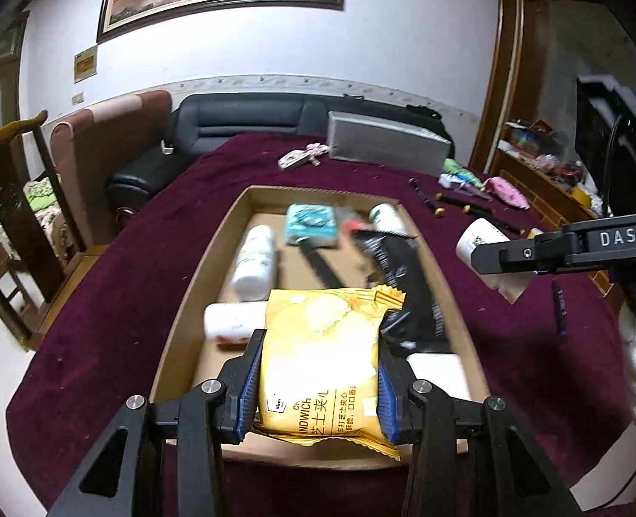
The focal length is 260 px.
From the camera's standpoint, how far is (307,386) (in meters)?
0.086

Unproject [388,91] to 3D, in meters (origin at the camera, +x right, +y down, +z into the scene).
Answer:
(0.482, -1.155, 1.492)

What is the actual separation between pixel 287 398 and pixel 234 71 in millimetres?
1900

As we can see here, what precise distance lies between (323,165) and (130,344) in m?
0.479

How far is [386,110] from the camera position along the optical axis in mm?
1444

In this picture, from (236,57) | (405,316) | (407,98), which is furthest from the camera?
(407,98)

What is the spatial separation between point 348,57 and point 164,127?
1.301 meters

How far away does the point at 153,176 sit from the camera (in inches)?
41.20

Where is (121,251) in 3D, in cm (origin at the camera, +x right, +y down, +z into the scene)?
(-22.2, -1.1, 23.6)

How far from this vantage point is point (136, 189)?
996 millimetres

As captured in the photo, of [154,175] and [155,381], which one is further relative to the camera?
[154,175]

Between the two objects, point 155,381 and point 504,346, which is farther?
point 504,346

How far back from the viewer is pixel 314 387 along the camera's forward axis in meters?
0.085

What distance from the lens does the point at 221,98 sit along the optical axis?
1.326 m

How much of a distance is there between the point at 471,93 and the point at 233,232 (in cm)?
212.5

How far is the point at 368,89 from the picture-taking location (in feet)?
4.885

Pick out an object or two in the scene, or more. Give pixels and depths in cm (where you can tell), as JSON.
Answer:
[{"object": "teal packet", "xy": [312, 225], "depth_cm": 28.7}, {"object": "yellow cracker packet", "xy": [321, 357], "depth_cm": 9.2}, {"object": "chair", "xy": [10, 220]}, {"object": "cardboard tray", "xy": [204, 259], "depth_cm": 19.8}, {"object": "black pouch", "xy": [415, 289], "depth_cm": 19.3}]

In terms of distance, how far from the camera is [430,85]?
1445 millimetres
